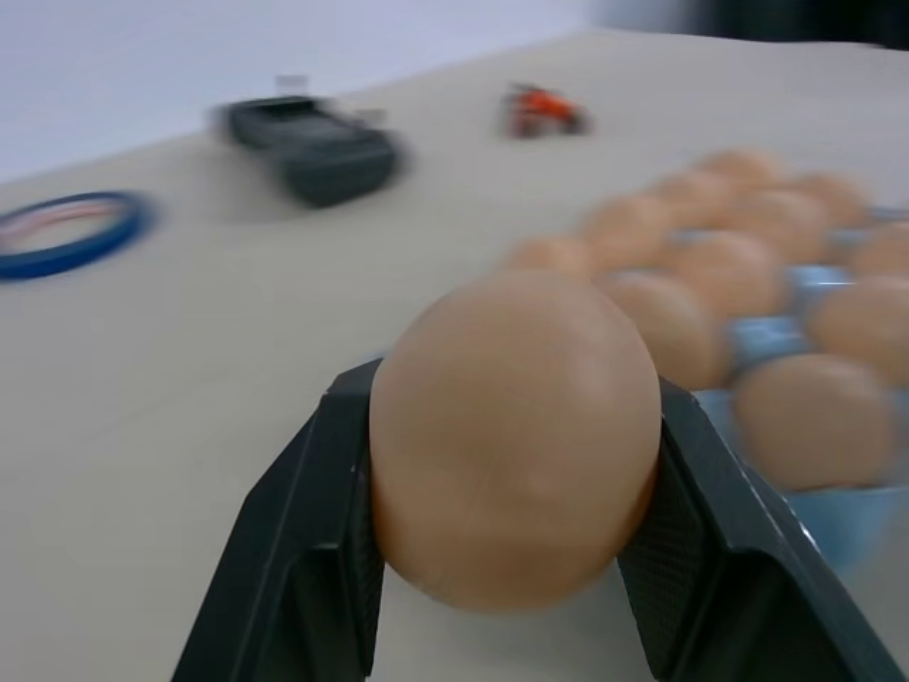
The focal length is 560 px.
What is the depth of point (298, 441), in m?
0.07
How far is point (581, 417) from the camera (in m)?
0.06
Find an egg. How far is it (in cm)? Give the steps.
Location: (516, 398)
Edge pixels: (369, 441), (658, 441)
Apparent size = 658 - 369 = 289 px
Physical size ~ 3.5 cm
Distance = focal length * physical size / apparent size = 560 * 3.5 / 289 = 6.8 cm
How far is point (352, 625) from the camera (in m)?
0.06
